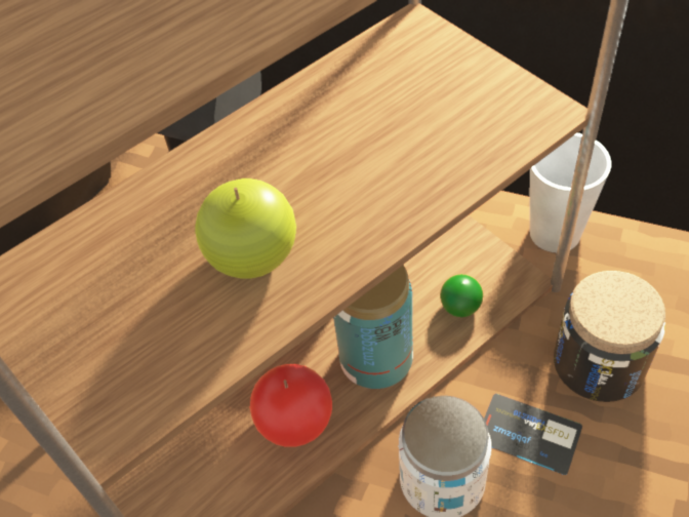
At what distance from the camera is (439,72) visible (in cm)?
72.8

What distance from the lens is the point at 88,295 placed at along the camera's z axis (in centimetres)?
61.2

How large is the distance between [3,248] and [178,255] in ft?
1.138

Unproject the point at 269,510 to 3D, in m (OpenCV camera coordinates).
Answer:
(-0.067, 0.222, 0.752)

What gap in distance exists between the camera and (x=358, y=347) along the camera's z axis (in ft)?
2.471

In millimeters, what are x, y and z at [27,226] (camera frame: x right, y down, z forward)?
(-336, -34, 899)

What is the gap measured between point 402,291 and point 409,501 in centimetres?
18.7

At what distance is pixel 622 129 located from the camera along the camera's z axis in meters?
1.248

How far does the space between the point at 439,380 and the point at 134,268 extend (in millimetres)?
331

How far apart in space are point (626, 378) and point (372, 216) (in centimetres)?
29.5

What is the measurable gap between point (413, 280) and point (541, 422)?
195 mm

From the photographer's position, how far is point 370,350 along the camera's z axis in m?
0.752

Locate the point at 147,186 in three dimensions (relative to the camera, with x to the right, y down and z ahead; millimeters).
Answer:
(-156, -57, 672)

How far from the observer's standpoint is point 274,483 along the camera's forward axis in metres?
0.766

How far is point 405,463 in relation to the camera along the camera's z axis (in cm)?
69.6

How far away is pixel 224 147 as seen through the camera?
0.692 meters

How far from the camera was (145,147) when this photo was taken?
1.048 m

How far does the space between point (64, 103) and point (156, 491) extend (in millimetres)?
480
